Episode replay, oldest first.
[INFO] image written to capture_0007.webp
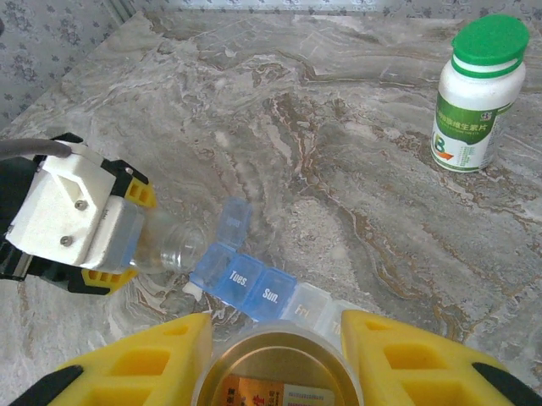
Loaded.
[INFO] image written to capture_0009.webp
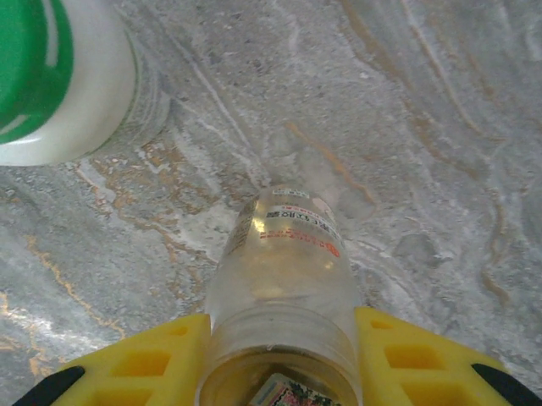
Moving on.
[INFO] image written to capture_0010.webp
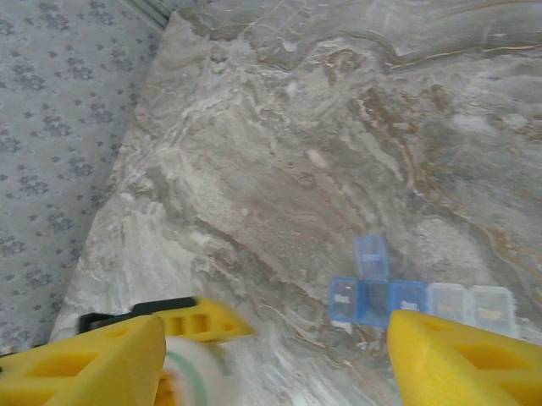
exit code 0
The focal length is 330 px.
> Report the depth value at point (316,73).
I'd estimate 0.414m.
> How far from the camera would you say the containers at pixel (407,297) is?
The depth is 0.272m.
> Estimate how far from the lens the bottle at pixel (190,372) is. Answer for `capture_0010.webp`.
It's 0.138m away.
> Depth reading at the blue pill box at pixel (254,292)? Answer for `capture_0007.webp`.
Roughly 0.250m.
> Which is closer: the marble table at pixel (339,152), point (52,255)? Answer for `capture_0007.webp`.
Point (52,255) is closest.
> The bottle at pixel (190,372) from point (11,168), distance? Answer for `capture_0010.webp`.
I get 0.615m.
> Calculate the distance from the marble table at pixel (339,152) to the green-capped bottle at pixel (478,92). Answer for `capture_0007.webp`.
They're about 0.134m apart.
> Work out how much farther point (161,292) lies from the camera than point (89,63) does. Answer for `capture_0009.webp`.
Point (161,292) is farther by 0.103m.
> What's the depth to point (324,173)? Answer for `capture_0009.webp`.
It's about 0.173m away.
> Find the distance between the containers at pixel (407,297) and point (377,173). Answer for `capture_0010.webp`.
About 0.126m, straight-line.
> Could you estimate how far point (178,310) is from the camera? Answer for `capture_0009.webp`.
Roughly 0.176m from the viewpoint.
